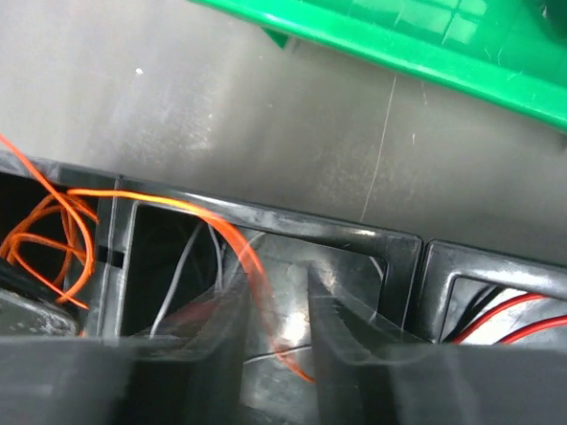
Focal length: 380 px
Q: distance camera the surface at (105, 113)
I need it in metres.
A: 0.259
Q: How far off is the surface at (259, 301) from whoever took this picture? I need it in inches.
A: 8.7
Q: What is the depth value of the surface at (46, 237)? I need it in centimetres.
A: 23.2
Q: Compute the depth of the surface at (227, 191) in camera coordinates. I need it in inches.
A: 8.9
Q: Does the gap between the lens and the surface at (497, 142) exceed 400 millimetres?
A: No
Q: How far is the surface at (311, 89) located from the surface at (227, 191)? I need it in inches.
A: 3.0
